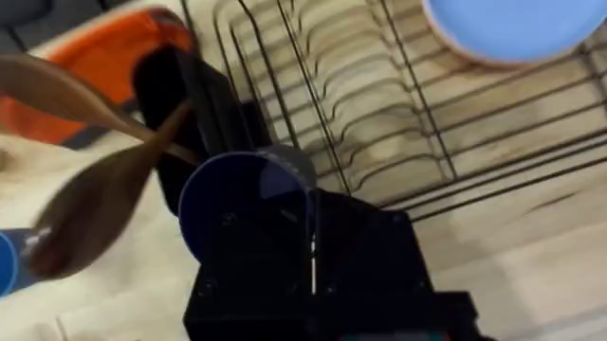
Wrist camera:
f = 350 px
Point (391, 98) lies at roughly 388mm from the camera.
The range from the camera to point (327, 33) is 405mm.
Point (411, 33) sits 385mm from the camera.
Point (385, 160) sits 387mm from the camera.
